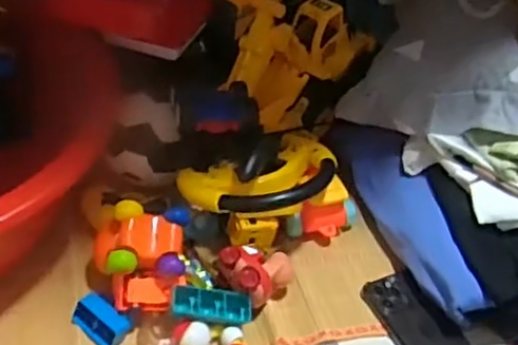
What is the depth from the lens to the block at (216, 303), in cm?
70.0
